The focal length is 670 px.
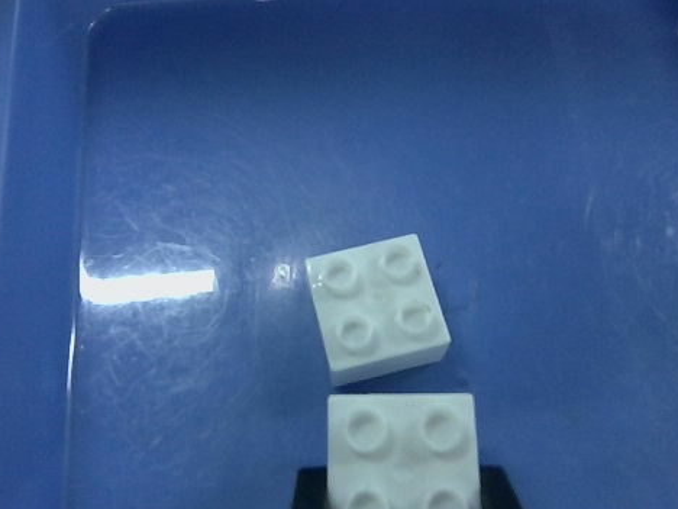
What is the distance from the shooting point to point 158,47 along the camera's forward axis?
0.237 metres

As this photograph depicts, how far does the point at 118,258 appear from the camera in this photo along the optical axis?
0.206 meters

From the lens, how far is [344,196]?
21.3 cm

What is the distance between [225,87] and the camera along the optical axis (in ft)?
0.754

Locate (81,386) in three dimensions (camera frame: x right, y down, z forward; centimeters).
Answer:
(-7.3, 3.7, 19.1)

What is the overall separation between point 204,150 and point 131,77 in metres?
0.040

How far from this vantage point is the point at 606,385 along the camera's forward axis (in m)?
0.187

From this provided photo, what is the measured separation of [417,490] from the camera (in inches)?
5.65

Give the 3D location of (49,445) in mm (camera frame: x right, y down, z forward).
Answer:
(-76, 51, 178)

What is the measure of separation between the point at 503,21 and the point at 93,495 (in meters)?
0.202

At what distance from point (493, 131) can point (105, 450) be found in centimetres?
15.3

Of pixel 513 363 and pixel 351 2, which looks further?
pixel 351 2

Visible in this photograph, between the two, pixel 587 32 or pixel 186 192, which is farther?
pixel 587 32

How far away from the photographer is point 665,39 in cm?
23.4

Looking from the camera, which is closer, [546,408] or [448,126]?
[546,408]

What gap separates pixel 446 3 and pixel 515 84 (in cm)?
4.2

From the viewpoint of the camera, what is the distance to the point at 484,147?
21.9 centimetres

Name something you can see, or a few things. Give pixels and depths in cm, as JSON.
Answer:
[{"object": "resting block", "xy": [380, 308], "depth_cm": 17.9}, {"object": "held block", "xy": [404, 473], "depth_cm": 14.5}]
